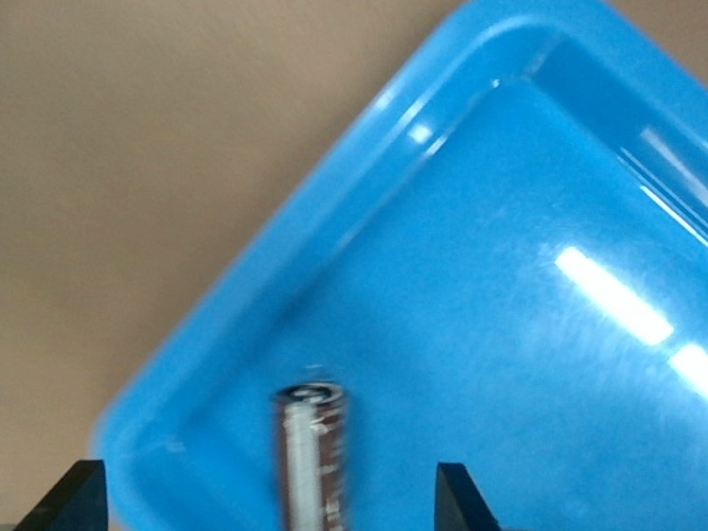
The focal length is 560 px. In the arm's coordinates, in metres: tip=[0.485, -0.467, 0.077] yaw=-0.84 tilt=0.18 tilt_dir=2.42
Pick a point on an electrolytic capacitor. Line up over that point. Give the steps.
Electrolytic capacitor: pixel (313, 466)
Going straight down, the gripper lands at: (303, 429)
Error right in the image ≈ 0.004 m
Error up in the image ≈ -0.015 m
Image right, in the arm's axes = (cos(yaw), sin(yaw)) = (cos(-0.84), sin(-0.84)) = (0.667, -0.745)
Image up, in the arm's axes = (-sin(yaw), cos(yaw)) = (0.745, 0.667)
Move = error right * image right + error up * image up = 0.004 * (0.667, -0.745) + (-0.015) * (0.745, 0.667) = (-0.009, -0.013) m
New position = tip + move = (0.485, -0.467) + (-0.009, -0.013) = (0.476, -0.480) m
Distance to move = sqrt((-0.009)^2 + (-0.013)^2) = 0.016 m
Already lined up (within 0.02 m)? 0.016 < 0.02, so yes
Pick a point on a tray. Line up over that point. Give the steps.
Tray: pixel (532, 290)
Going straight down, the gripper lands at: (303, 429)
Error right in the image ≈ 0.088 m
Error up in the image ≈ 0.050 m
Image right, in the arm's axes = (cos(yaw), sin(yaw)) = (cos(-0.84), sin(-0.84)) = (0.667, -0.745)
Image up, in the arm's axes = (-sin(yaw), cos(yaw)) = (0.745, 0.667)
Move = error right * image right + error up * image up = 0.088 * (0.667, -0.745) + 0.050 * (0.745, 0.667) = (0.096, -0.032) m
New position = tip + move = (0.485, -0.467) + (0.096, -0.032) = (0.581, -0.499) m
Distance to move = sqrt(0.096^2 + (-0.032)^2) = 0.101 m
Already lined up (within 0.02 m)? 0.101 >= 0.02, so no
